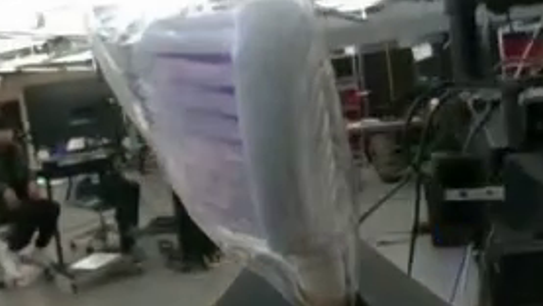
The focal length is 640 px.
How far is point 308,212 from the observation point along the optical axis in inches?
3.08

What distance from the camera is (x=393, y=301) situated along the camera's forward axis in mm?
80

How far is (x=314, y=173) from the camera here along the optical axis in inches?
3.08

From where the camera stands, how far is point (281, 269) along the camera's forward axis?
0.080m

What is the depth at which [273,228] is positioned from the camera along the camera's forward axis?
0.258 feet
